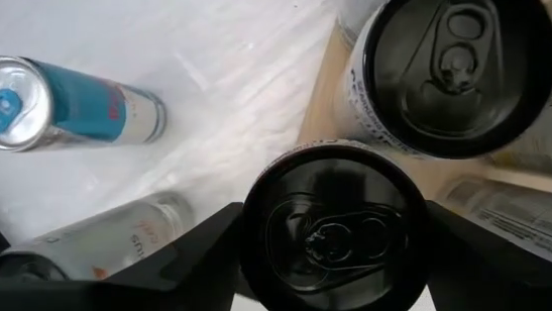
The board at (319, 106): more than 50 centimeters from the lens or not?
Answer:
No
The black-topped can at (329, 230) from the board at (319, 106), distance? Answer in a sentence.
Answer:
The 3D distance between the black-topped can at (329, 230) and the board at (319, 106) comes to 17.4 centimeters.
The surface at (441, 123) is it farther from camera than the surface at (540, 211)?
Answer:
No
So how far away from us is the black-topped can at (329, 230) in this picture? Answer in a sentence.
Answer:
In this image, the depth of the black-topped can at (329, 230) is roughly 9.2 centimeters.
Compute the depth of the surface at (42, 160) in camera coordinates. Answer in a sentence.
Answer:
The surface at (42, 160) appears at a camera distance of 33.0 centimeters.
